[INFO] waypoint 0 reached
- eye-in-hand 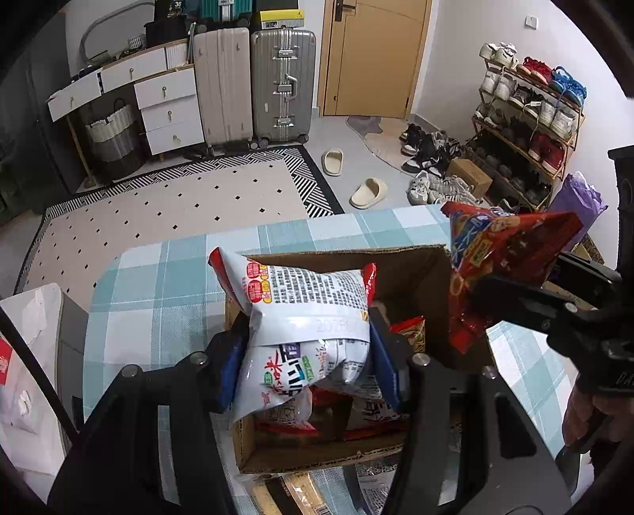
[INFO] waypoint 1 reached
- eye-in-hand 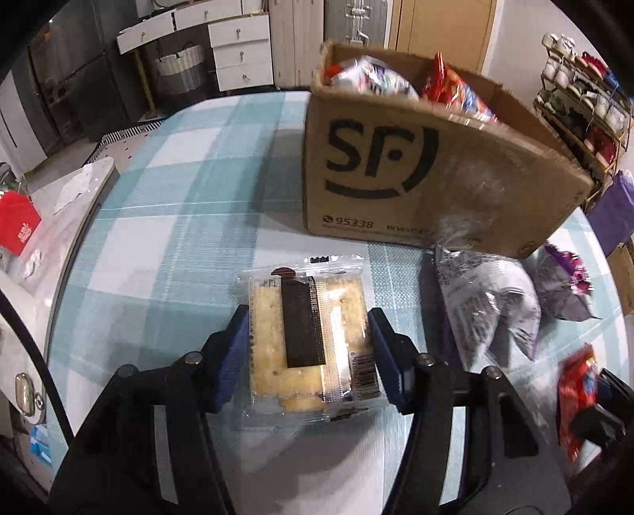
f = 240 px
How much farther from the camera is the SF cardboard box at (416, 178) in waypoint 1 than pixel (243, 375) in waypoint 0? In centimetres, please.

4.9 cm

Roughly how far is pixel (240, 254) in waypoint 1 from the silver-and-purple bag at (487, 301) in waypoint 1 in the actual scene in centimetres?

18.2 cm

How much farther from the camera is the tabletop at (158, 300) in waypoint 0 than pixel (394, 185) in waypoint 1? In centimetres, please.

16.6 cm

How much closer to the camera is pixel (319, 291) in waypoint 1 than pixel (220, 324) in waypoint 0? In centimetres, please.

16.5 cm

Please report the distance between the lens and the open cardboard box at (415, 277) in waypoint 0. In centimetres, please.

26.4 cm

